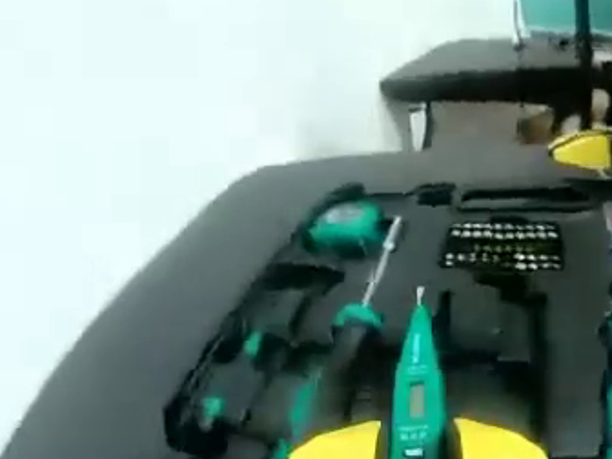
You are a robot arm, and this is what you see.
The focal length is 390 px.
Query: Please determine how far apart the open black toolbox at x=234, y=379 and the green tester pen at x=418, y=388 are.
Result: Approx. 132 mm.
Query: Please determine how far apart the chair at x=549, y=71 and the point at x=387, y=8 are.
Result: Approx. 573 mm.
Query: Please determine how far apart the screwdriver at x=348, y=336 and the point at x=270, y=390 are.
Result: Approx. 54 mm.
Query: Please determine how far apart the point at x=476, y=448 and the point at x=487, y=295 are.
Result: Approx. 138 mm.
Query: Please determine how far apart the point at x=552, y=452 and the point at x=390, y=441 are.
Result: Approx. 76 mm.
